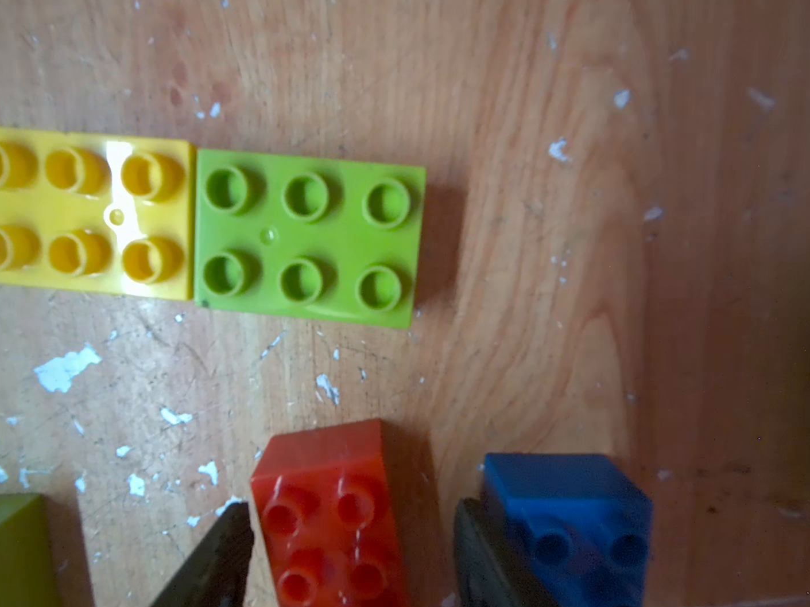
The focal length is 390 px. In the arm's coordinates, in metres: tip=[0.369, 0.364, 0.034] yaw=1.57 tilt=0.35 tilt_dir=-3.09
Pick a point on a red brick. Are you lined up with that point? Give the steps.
Red brick: at (332, 540)
Spot straight below the gripper: (356, 524)
Error right in the picture ≈ -0.005 m
Error up in the picture ≈ 0.000 m
Picture right, in the arm's axes = (cos(yaw), sin(yaw)) = (cos(1.57), sin(1.57)) = (0.001, 1.000)
Picture up, in the arm's axes = (-sin(yaw), cos(yaw)) = (-1.000, 0.001)
Move = error right × picture right + error up × picture up = -0.005 × (0.001, 1.000) + 0.000 × (-1.000, 0.001) = (0.000, -0.005) m
New position = tip + move = (0.369, 0.364) + (0.000, -0.005) = (0.369, 0.359) m
Distance to move = √(0.000² + (-0.005)²) = 0.005 m
Lined up (within 0.02 m)? 0.005 < 0.02, so yes
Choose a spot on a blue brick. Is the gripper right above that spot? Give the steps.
Blue brick: at (570, 504)
Spot straight below the gripper: (356, 524)
Error right in the picture ≈ 0.049 m
Error up in the picture ≈ 0.010 m
Picture right, in the arm's axes = (cos(yaw), sin(yaw)) = (cos(1.57), sin(1.57)) = (0.001, 1.000)
Picture up, in the arm's axes = (-sin(yaw), cos(yaw)) = (-1.000, 0.001)
Move = error right × picture right + error up × picture up = 0.049 × (0.001, 1.000) + 0.010 × (-1.000, 0.001) = (-0.010, 0.049) m
New position = tip + move = (0.369, 0.364) + (-0.010, 0.049) = (0.359, 0.413) m
Distance to move = √((-0.010)² + 0.049²) = 0.050 m
Lined up (within 0.02 m)? 0.050 ≥ 0.02, so no
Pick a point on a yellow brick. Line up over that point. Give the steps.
Yellow brick: at (81, 212)
Spot straight below the gripper: (356, 524)
Error right in the picture ≈ -0.060 m
Error up in the picture ≈ 0.070 m
Picture right, in the arm's axes = (cos(yaw), sin(yaw)) = (cos(1.57), sin(1.57)) = (0.001, 1.000)
Picture up, in the arm's axes = (-sin(yaw), cos(yaw)) = (-1.000, 0.001)
Move = error right × picture right + error up × picture up = -0.060 × (0.001, 1.000) + 0.070 × (-1.000, 0.001) = (-0.070, -0.060) m
New position = tip + move = (0.369, 0.364) + (-0.070, -0.060) = (0.299, 0.304) m
Distance to move = √((-0.070)² + (-0.060)²) = 0.092 m
Lined up already (within 0.02 m)? 0.092 ≥ 0.02, so no
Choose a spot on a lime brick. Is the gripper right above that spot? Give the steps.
Lime brick: at (310, 236)
Spot straight below the gripper: (356, 524)
Error right in the picture ≈ -0.010 m
Error up in the picture ≈ 0.065 m
Picture right, in the arm's axes = (cos(yaw), sin(yaw)) = (cos(1.57), sin(1.57)) = (0.001, 1.000)
Picture up, in the arm's axes = (-sin(yaw), cos(yaw)) = (-1.000, 0.001)
Move = error right × picture right + error up × picture up = -0.010 × (0.001, 1.000) + 0.065 × (-1.000, 0.001) = (-0.065, -0.010) m
New position = tip + move = (0.369, 0.364) + (-0.065, -0.010) = (0.304, 0.354) m
Distance to move = √((-0.065)² + (-0.010)²) = 0.066 m
Lined up (within 0.02 m)? 0.066 ≥ 0.02, so no
